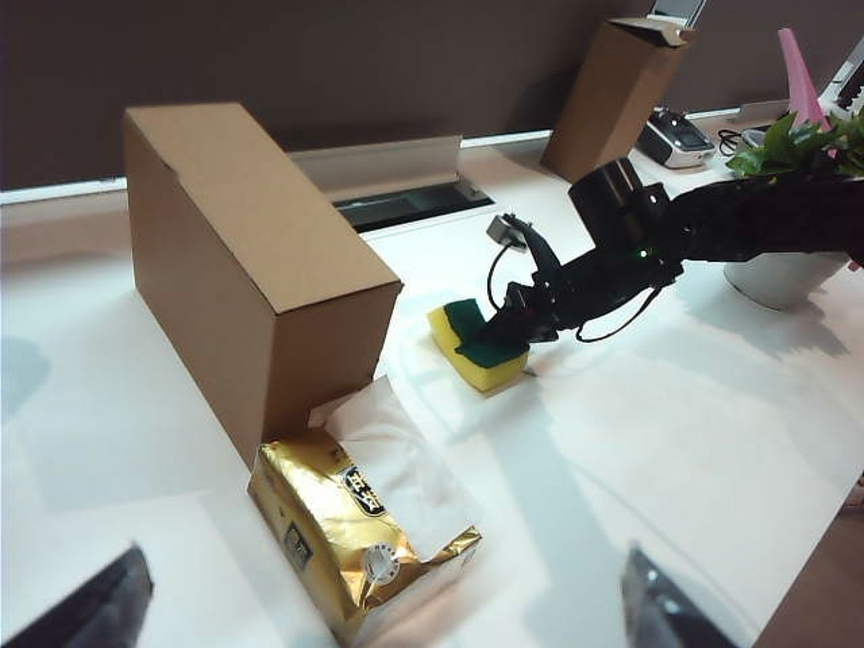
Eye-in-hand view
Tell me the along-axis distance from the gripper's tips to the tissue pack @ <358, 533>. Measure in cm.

approximately 20.7 cm

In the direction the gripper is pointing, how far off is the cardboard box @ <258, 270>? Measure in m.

approximately 0.270 m

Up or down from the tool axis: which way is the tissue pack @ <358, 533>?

down

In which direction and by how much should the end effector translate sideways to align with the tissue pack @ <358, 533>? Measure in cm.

4.6 cm to the left

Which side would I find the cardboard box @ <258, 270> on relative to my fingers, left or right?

left

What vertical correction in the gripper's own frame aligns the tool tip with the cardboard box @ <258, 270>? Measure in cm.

6.9 cm down

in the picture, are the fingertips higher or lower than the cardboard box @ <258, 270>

lower

